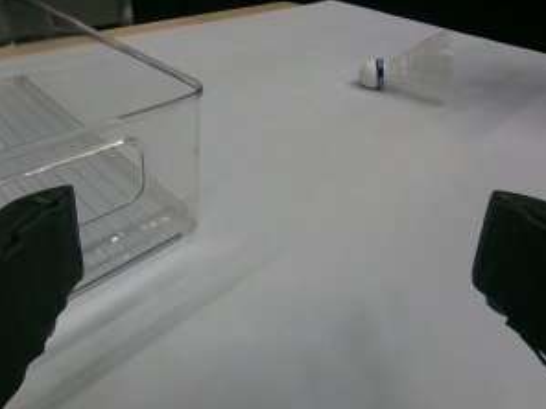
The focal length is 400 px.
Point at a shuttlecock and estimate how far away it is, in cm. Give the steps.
Pixel: (414, 72)
Edges: (362, 67), (451, 67)
Apparent size = 451 - 362 = 89 px
True size ~ 7.8 cm
Distance from the camera = focal length * true size / apparent size = 400 * 7.8 / 89 = 35.1 cm
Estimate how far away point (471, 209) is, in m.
0.246
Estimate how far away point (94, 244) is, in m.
0.168
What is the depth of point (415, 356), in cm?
16.4
